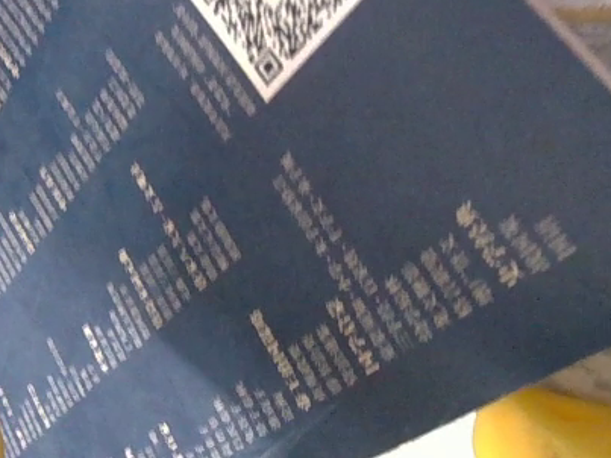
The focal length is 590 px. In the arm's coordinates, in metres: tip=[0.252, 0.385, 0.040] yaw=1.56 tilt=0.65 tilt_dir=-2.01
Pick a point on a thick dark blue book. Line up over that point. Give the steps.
Thick dark blue book: at (243, 187)
Where the gripper would land: (272, 388)
Offset right in the picture ≈ -0.004 m
Offset up in the picture ≈ 0.035 m
Picture right, in the arm's axes = (cos(yaw), sin(yaw)) = (cos(1.56), sin(1.56)) = (0.011, 1.000)
Picture up, in the arm's axes = (-sin(yaw), cos(yaw)) = (-1.000, 0.011)
Move = offset right × picture right + offset up × picture up = -0.004 × (0.011, 1.000) + 0.035 × (-1.000, 0.011) = (-0.035, -0.004) m
New position = tip + move = (0.252, 0.385) + (-0.035, -0.004) = (0.217, 0.381) m
Length of the move = √((-0.035)² + (-0.004)²) = 0.035 m
Lined up already (within 0.02 m)? 0.035 ≥ 0.02, so no
